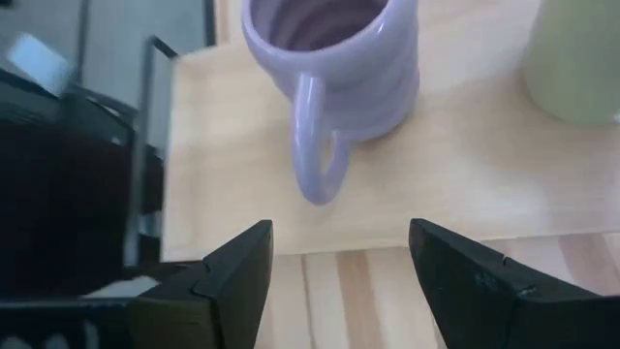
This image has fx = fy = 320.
> How much farther forward along the tool axis is the lavender mug than the fingertips? Answer in cm. Answer in a sentence.
The lavender mug lies ahead of the gripper tips, along the gripper axis, by 6.0 centimetres.
> Which way should you move, and how far in each direction, so you point directly at the lavender mug? Answer in cm. Answer in a sentence.
The gripper is lined up with the lavender mug once it moves 0.6 centimetres to the right and 4.7 centimetres up.
